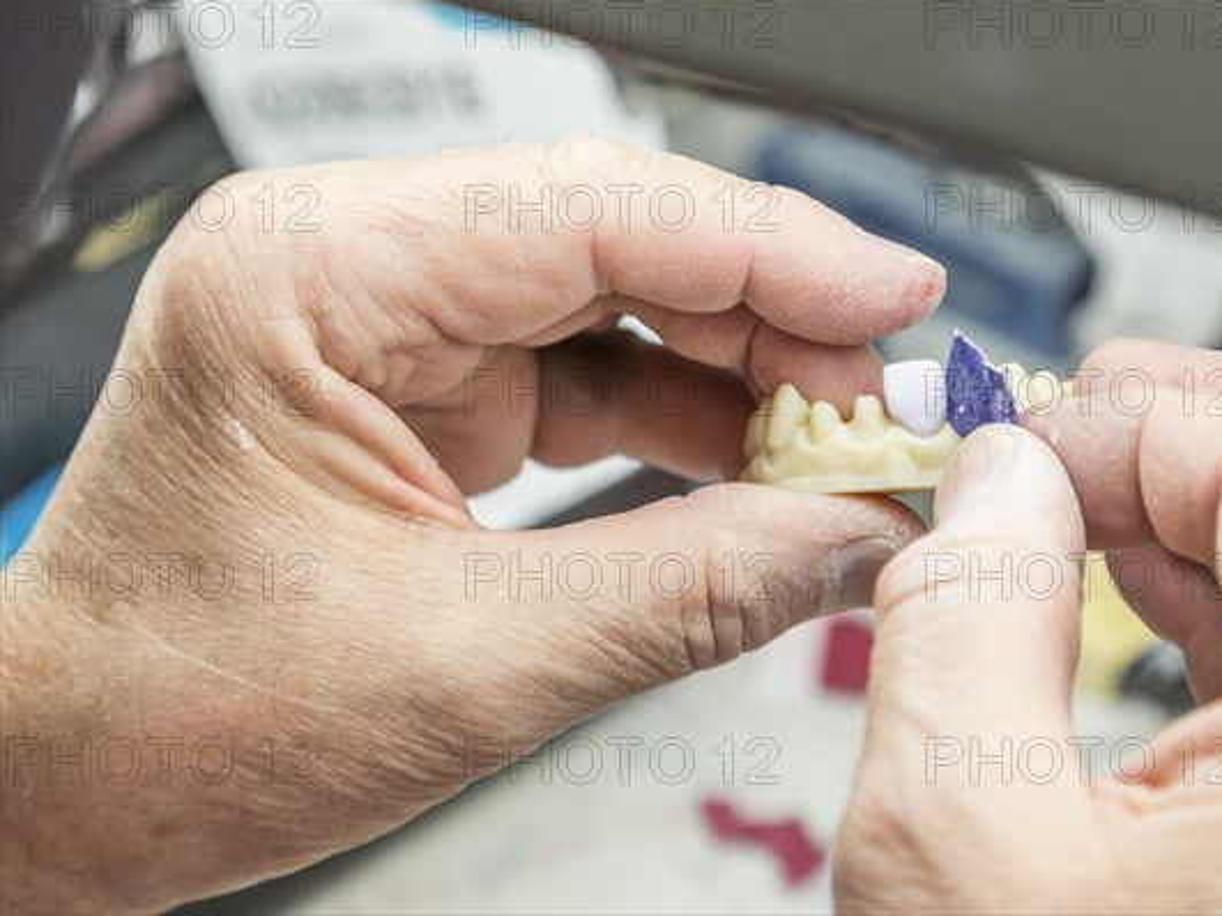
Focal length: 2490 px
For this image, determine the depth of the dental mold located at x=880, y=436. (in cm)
36.7
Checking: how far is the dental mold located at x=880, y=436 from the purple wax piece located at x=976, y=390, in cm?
1.8
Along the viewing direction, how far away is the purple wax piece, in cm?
35.7
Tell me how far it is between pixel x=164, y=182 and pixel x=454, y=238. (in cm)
22.6
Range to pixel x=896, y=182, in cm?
57.1
